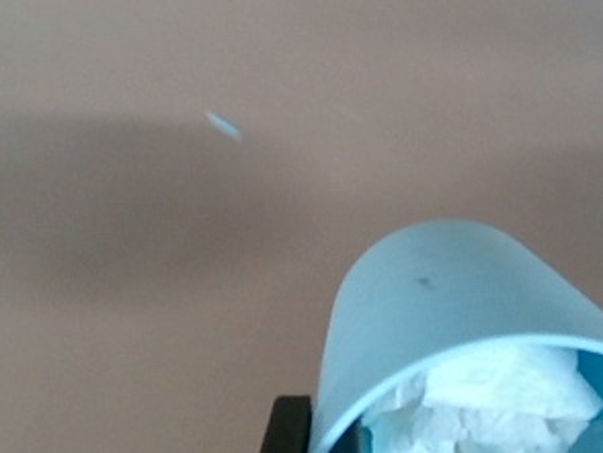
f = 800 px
[INFO] range to the spot at x=583, y=113: 31.3cm
[INFO] range to the cup at x=450, y=310: 14.7cm
[INFO] range to the spot at x=31, y=429: 36.2cm
[INFO] range to the spot at x=99, y=78: 30.5cm
[INFO] range to the spot at x=378, y=427: 17.7cm
